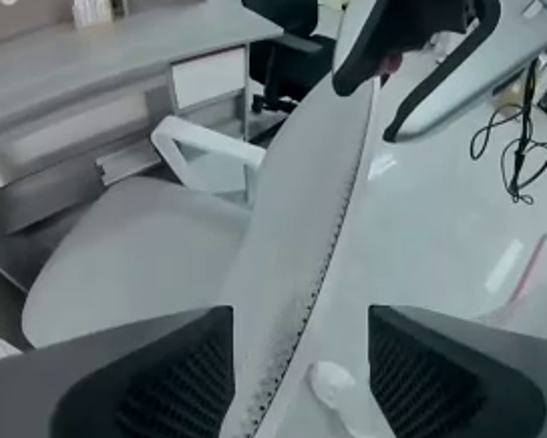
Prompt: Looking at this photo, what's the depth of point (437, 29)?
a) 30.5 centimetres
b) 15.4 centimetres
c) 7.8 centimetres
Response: b

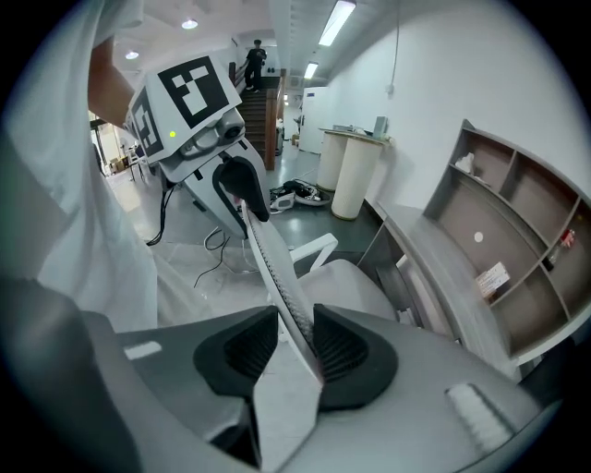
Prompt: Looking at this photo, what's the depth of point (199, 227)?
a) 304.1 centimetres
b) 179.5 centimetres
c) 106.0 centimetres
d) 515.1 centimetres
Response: c

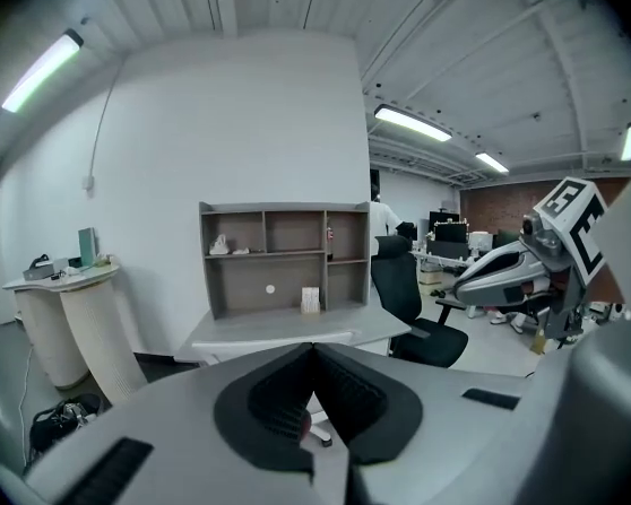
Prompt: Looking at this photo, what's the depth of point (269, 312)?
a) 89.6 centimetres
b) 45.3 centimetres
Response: a

